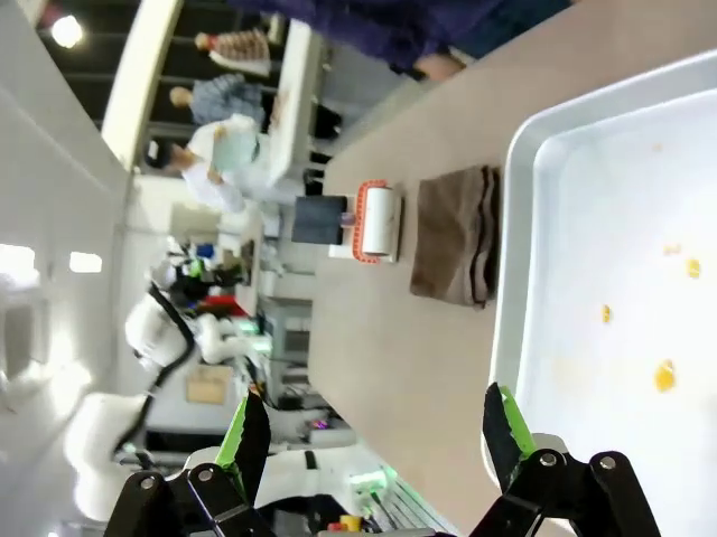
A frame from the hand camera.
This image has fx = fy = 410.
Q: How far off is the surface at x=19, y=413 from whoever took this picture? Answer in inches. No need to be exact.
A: approx. 84 inches
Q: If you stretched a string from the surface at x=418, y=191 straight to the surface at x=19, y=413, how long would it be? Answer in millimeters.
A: approx. 3179 millimeters
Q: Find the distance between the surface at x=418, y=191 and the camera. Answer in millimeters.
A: approx. 575 millimeters
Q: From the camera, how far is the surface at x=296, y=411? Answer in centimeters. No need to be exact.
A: approx. 228 centimeters
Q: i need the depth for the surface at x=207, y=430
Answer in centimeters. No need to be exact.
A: approx. 525 centimeters
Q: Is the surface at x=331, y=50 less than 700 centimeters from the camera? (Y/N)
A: Y
